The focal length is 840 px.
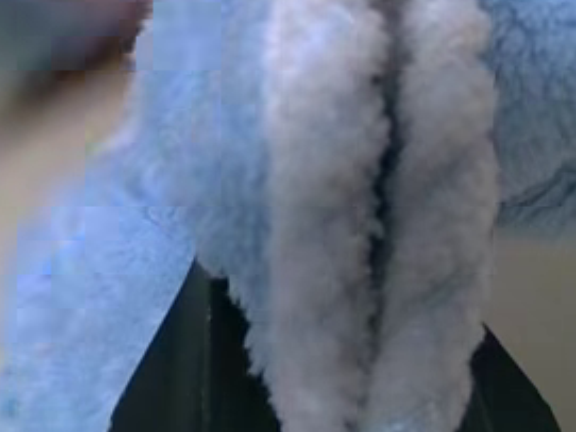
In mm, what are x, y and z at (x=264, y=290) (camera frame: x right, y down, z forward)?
(-2, 5, 62)

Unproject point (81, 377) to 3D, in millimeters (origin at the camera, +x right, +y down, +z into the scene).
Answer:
(-27, 21, 108)

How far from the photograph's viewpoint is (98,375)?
10.5 cm

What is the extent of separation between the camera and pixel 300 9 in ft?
0.201

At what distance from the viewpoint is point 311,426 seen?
6.0 cm

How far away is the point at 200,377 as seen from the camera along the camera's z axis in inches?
2.43

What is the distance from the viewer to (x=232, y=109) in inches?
2.50

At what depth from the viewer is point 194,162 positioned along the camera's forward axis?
0.067 m

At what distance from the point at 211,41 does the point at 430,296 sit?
2.8 centimetres

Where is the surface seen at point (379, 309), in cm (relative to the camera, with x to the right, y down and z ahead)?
(0.6, 0.7, 6.2)

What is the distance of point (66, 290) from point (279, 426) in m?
0.065

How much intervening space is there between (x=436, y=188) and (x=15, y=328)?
0.085 m

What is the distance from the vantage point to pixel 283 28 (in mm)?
61

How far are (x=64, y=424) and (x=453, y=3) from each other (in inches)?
2.91

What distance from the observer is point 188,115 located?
0.231 feet

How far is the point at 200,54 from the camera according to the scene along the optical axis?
73 millimetres

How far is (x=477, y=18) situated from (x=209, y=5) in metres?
0.025
